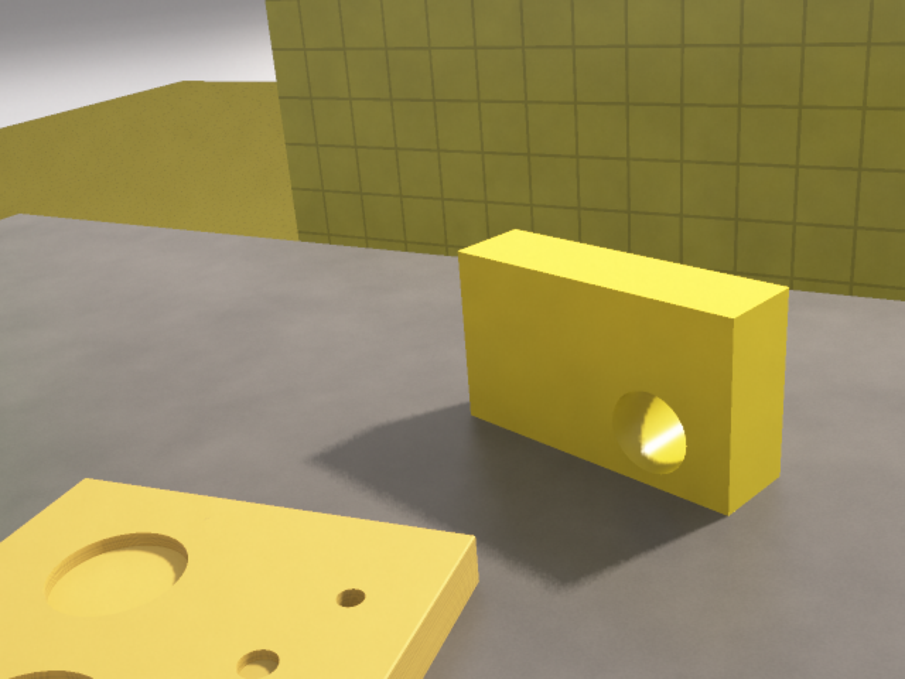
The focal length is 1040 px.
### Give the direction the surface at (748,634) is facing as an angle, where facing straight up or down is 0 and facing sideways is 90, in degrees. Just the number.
0

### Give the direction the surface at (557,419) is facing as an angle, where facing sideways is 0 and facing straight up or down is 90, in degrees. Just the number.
0

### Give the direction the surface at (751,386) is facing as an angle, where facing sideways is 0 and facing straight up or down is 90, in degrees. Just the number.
0

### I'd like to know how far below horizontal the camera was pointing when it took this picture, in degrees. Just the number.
23

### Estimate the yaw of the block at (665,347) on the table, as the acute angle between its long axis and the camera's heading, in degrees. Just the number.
42

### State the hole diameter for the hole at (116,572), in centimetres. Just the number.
4

